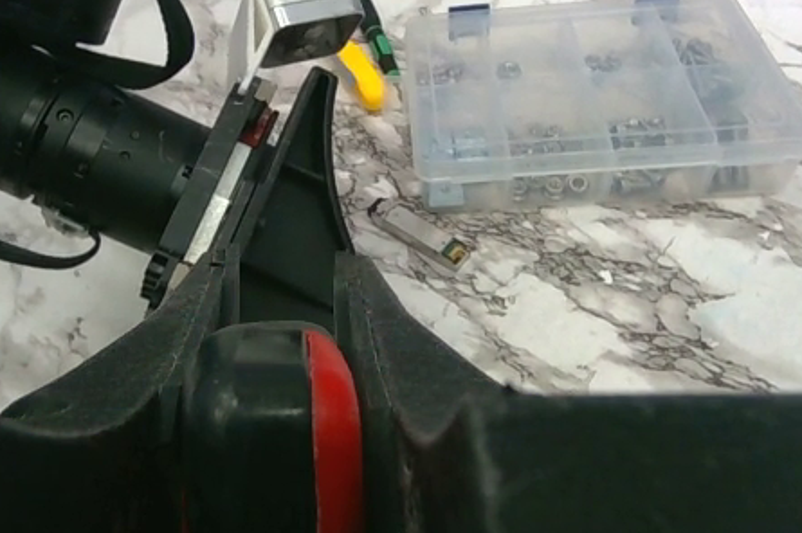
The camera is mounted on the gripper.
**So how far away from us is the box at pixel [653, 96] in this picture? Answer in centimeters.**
39 cm

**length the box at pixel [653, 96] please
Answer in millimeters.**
200 mm

